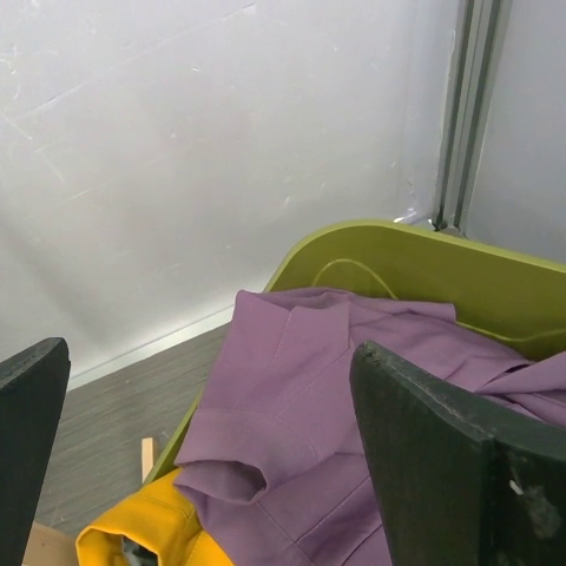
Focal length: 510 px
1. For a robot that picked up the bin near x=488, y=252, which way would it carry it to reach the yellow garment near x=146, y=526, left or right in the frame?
left
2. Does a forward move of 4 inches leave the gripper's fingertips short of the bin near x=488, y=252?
yes
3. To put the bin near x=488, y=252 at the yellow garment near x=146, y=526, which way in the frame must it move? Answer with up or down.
down
